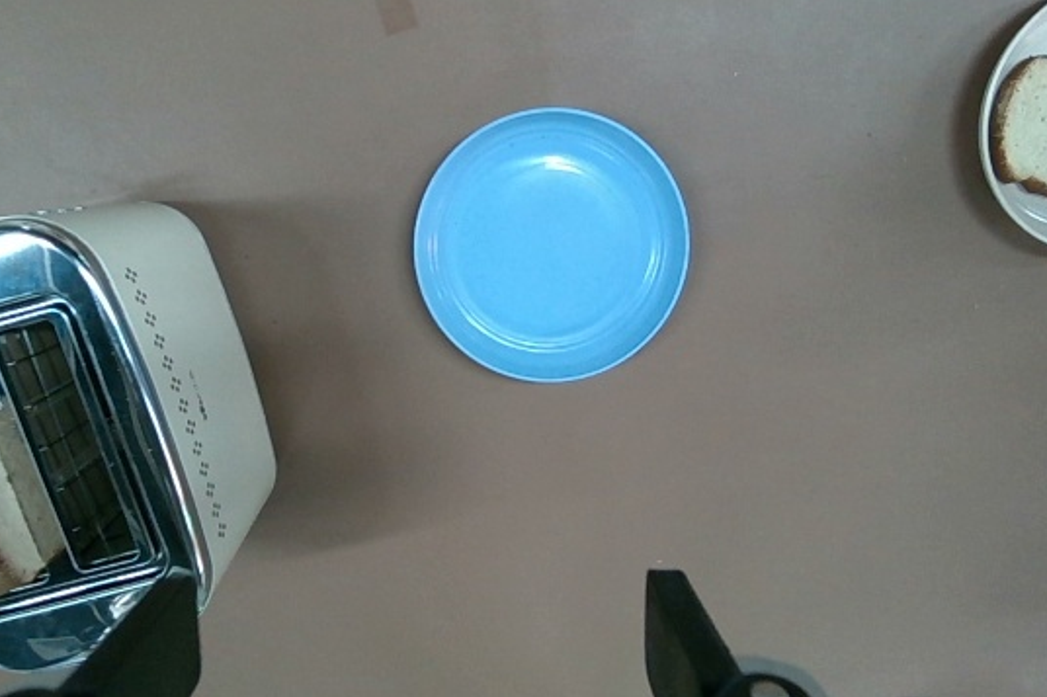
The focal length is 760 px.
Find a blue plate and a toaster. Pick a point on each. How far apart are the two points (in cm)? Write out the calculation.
Blue plate: at (553, 231), depth ≈ 55.9 cm
Toaster: at (81, 319), depth ≈ 38.9 cm
Offset in the image plane ≈ 26.9 cm
Depth offset = 55.9 - 38.9 = 17.0 cm
Straight-line distance = sqrt(offset in the image plane^2 + depth offset^2) = sqrt(26.9^2 + 17.0^2) = 31.8 cm
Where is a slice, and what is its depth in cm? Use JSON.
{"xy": [1044, 104], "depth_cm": 54.8}
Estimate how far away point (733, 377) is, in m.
0.592
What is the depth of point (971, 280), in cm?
58.1
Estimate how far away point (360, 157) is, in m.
0.554
